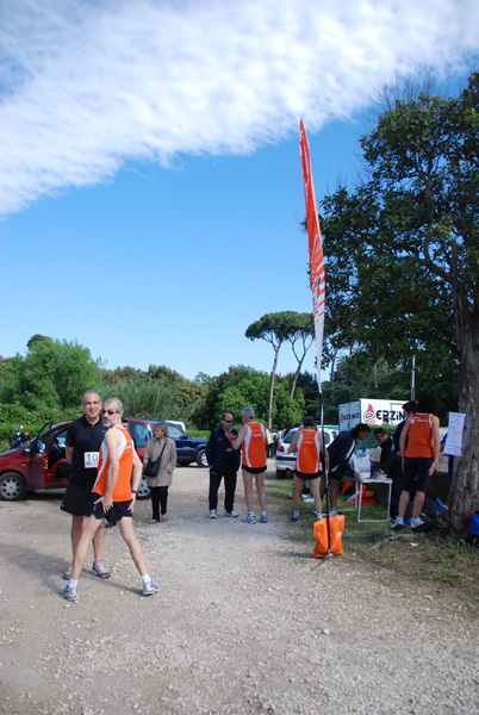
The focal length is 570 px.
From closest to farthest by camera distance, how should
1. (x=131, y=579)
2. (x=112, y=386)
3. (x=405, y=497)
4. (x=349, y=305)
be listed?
(x=131, y=579) → (x=405, y=497) → (x=349, y=305) → (x=112, y=386)

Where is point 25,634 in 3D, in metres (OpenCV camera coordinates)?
(-1.58, 2.05, 4.23)

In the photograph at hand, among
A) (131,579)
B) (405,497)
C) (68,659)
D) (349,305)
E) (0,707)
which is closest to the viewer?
(0,707)

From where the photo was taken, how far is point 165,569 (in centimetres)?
614

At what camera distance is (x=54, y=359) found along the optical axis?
4838 centimetres

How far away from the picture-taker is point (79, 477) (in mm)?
5496

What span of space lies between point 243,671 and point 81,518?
95.8 inches

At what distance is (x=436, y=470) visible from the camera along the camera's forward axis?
31.9 feet

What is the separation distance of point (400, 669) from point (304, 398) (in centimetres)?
5098

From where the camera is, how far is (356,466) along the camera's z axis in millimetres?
8836

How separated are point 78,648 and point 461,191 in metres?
6.81

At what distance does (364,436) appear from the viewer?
879cm

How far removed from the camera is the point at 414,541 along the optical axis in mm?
6781

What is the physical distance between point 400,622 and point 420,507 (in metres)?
2.68

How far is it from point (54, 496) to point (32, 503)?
1.17m

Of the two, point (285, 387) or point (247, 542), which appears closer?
point (247, 542)

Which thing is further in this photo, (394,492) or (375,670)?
(394,492)

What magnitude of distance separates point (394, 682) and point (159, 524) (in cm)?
570

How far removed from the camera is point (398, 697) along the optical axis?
3.37 metres

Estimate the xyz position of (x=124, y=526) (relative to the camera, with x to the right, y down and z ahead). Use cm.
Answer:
(-102, 150, 509)

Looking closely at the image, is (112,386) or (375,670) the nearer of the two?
(375,670)

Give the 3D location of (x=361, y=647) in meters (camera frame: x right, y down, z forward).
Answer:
(0.87, 2.08, 4.09)

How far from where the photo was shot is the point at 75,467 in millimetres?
5523
